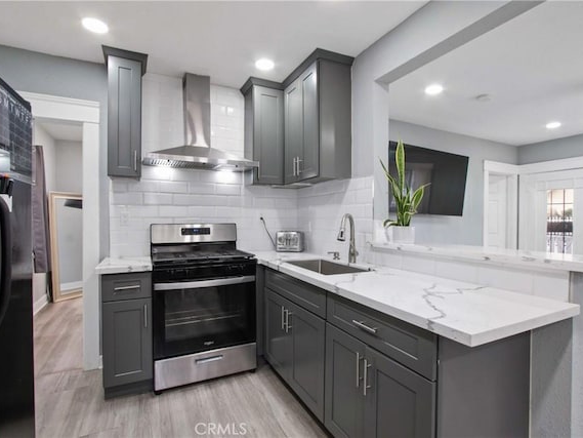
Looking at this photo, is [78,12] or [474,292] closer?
[474,292]

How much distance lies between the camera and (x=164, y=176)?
2.84 meters

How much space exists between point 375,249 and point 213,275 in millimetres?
1201

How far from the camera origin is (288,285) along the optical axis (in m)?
2.13

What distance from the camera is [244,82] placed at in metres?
2.96

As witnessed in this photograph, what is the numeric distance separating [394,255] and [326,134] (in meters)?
1.03

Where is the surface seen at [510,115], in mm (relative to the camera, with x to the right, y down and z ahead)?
(2723, -1284, 3849)

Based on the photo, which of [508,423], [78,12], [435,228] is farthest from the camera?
[435,228]

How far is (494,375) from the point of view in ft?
3.92

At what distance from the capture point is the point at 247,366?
96.7 inches

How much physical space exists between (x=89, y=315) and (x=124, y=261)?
612 mm

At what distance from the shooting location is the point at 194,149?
267 cm

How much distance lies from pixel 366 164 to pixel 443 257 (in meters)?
0.89

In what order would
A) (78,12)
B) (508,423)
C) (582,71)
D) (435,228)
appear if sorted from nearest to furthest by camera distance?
1. (508,423)
2. (78,12)
3. (582,71)
4. (435,228)

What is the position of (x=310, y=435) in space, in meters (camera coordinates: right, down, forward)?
(0.11, 1.20, 1.76)

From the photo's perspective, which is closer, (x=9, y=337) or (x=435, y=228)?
(x=9, y=337)

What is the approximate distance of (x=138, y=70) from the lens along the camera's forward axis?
2.51 meters

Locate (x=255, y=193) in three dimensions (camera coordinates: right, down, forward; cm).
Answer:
(-36, -26, 320)

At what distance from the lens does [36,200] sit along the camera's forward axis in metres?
3.94

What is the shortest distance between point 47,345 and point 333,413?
289 centimetres

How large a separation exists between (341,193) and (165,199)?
5.09 feet

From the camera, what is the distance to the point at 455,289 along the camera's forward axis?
1.51 metres

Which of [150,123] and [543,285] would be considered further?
[150,123]
